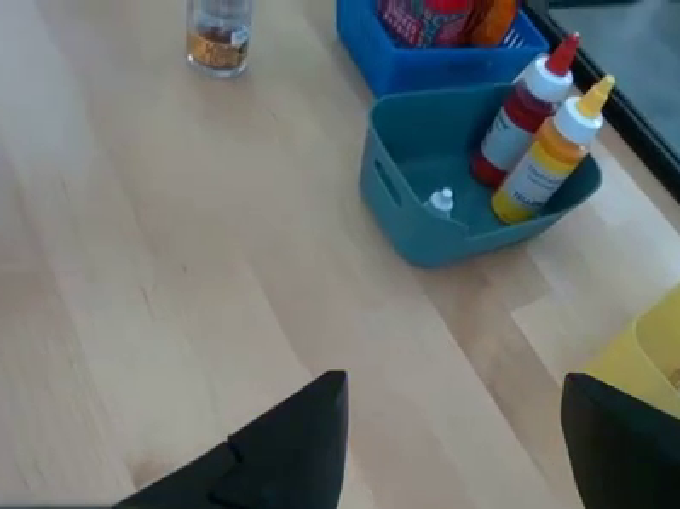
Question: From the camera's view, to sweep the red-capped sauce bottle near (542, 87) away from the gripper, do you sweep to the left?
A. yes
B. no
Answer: B

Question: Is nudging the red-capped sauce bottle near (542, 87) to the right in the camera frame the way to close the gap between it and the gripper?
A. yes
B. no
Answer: B

